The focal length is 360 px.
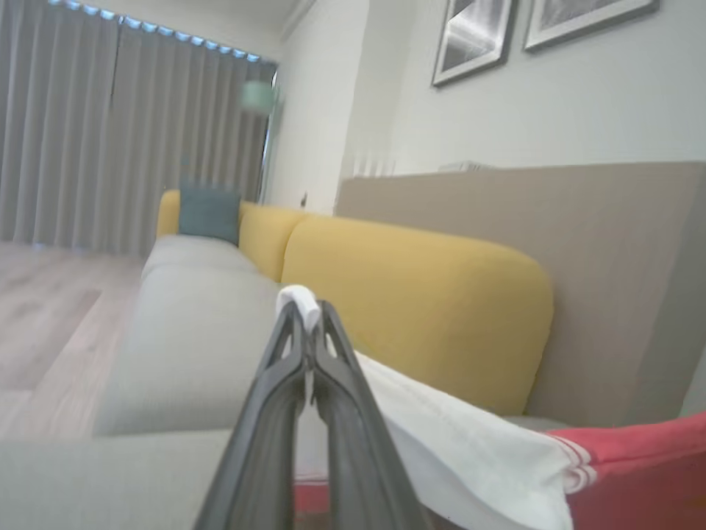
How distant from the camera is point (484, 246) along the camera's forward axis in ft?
2.596

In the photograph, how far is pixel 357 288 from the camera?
41.42 inches

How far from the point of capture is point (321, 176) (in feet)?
7.386

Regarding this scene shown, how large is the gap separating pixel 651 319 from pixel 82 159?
3.828 metres

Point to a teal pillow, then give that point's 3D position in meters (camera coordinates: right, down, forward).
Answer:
[209,213], at (-1.070, -0.386, 2.598)

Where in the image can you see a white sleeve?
(469,448)

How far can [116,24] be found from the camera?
9.430ft

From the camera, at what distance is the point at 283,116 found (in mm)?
3182

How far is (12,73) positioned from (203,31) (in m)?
1.645

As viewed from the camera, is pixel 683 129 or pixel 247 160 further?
pixel 247 160

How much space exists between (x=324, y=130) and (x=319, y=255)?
124.8 cm

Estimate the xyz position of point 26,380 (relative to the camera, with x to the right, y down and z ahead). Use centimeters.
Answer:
(-104.6, 37.2, 99.0)

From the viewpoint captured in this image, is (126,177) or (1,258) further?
(126,177)

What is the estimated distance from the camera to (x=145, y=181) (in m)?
3.186

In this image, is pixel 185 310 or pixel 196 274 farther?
pixel 196 274

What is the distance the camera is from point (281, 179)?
3014 mm

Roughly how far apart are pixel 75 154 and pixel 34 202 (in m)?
0.553

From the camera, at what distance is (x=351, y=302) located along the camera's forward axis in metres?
1.071

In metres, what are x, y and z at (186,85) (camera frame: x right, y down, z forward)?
(-1.543, -1.674, 3.210)
